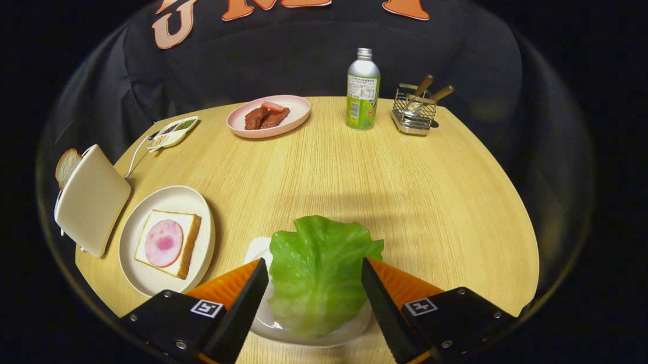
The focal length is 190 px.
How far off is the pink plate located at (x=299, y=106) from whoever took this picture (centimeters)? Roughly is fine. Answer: 44 cm
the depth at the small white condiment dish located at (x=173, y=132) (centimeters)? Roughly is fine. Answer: 42 cm
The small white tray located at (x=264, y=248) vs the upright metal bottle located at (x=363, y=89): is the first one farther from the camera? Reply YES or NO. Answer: NO
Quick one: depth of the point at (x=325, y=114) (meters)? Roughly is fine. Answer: 0.43 m
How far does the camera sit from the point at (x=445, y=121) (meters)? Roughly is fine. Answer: 0.41 m
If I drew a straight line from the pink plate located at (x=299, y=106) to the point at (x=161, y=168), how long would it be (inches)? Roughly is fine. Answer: 15 in
